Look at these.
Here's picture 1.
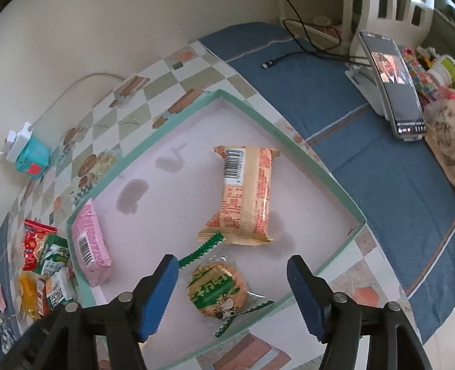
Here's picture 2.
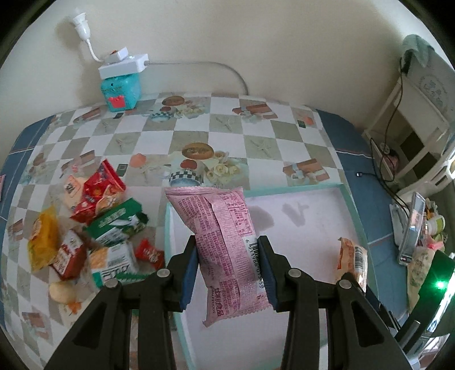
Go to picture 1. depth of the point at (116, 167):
23 centimetres
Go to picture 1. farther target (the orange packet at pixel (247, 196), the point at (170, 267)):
The orange packet at pixel (247, 196)
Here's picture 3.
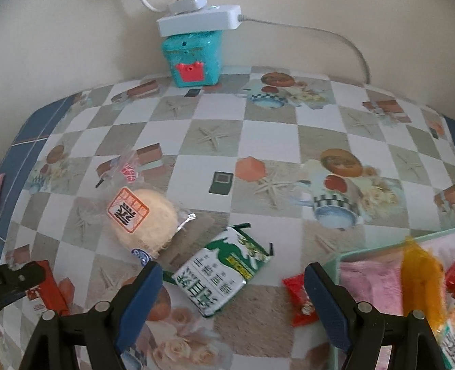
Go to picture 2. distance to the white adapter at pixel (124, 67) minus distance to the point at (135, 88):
-7 centimetres
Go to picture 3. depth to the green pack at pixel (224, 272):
14 centimetres
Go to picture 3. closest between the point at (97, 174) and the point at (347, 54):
The point at (97, 174)
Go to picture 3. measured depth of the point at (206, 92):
30 centimetres
